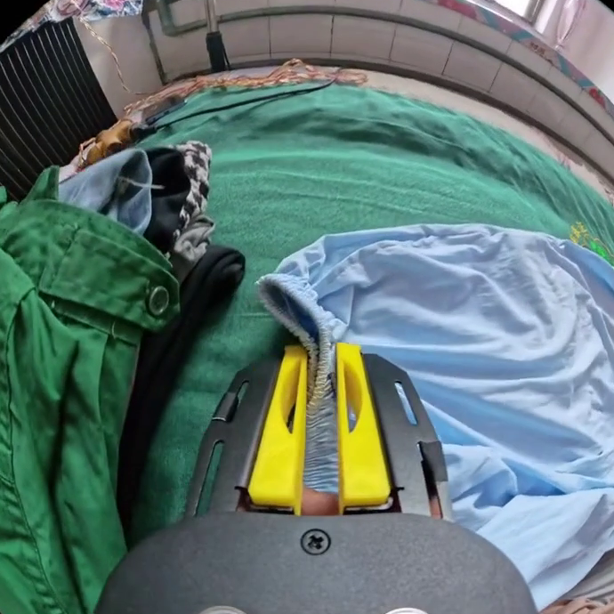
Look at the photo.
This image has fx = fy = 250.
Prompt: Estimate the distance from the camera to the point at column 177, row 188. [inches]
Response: 9.8

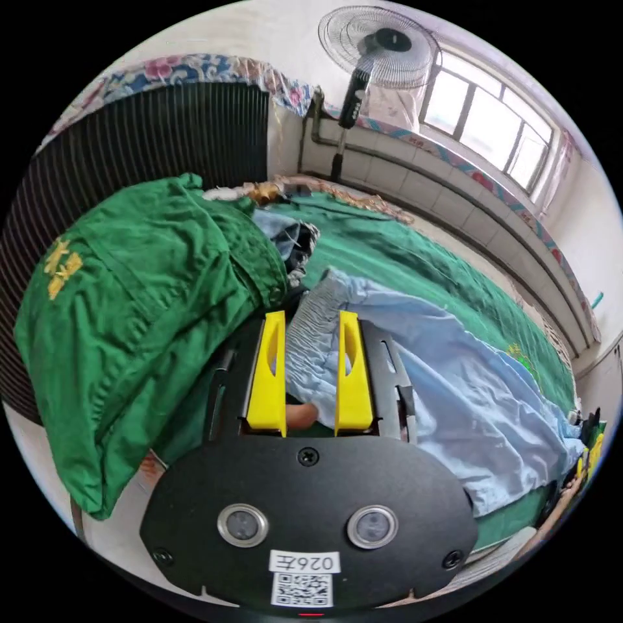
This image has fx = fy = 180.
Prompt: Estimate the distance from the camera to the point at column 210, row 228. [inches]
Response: 9.3

